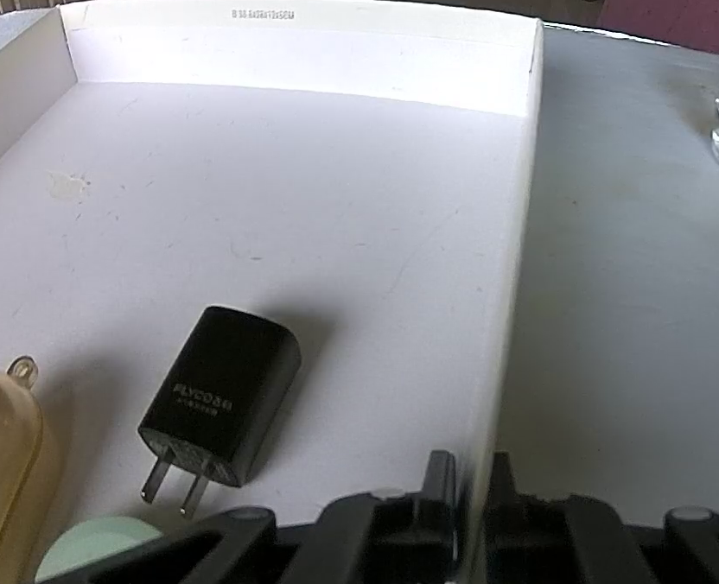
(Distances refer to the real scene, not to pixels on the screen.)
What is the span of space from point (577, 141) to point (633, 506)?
180 millimetres

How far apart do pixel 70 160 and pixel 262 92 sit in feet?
0.338

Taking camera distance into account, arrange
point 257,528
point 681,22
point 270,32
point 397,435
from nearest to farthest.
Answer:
point 257,528, point 397,435, point 270,32, point 681,22

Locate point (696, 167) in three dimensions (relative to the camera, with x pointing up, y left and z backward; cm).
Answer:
(6.0, -15.4, -26.6)

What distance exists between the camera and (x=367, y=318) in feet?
0.700

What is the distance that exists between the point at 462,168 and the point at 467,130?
1.12 inches

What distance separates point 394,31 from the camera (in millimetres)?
281

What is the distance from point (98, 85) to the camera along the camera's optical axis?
342 millimetres

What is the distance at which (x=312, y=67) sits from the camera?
0.305 m

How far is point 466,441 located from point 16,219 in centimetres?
22.1

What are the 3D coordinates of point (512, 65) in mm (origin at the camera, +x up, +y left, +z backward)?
(104, -67, -274)

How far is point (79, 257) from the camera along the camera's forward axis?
0.797 ft

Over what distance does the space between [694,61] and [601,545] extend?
364 mm

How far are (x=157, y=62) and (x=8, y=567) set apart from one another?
26.8 centimetres

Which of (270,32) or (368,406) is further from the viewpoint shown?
(270,32)

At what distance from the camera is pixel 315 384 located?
19.7cm

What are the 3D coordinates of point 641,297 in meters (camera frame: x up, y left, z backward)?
(-0.002, -0.101, -0.215)

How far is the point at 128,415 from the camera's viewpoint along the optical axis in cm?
19.2

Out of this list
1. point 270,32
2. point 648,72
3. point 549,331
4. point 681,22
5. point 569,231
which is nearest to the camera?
point 549,331

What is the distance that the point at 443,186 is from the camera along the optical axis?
25.8cm

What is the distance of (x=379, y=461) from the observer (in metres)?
0.177

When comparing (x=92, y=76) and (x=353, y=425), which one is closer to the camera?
(x=353, y=425)
